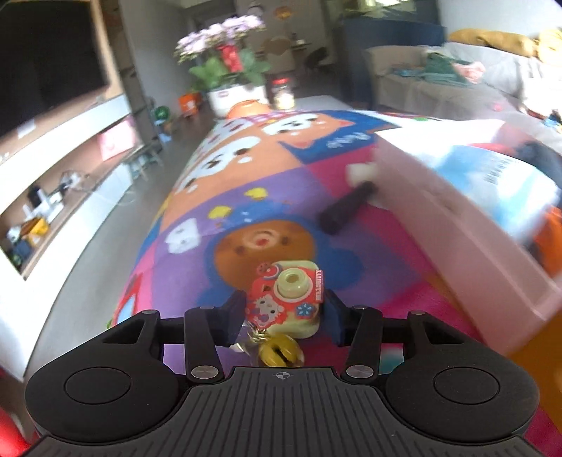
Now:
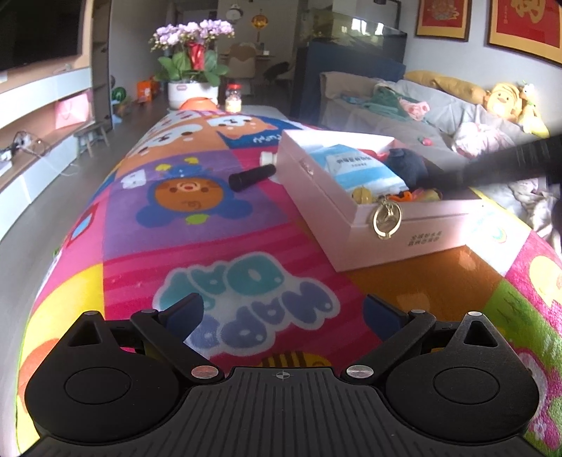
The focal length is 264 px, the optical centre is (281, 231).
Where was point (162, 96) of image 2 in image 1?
[206, 106]
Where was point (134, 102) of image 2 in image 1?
[180, 117]
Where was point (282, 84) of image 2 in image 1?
[326, 70]
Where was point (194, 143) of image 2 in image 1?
[255, 165]
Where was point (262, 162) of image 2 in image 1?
[353, 180]
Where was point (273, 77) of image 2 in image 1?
[314, 65]
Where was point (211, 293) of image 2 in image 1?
hidden
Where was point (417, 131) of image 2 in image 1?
[482, 97]
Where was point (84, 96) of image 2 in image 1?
[125, 122]
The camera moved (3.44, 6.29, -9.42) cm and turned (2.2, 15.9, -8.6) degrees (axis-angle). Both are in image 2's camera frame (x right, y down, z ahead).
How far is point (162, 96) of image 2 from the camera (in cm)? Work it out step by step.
In image 1: (206, 106)
Lens distortion: too large to triangulate
Depth: about 356.2 cm
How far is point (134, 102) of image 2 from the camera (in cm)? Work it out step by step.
In image 1: (180, 117)
Lens distortion: too large to triangulate
Depth: about 323.8 cm
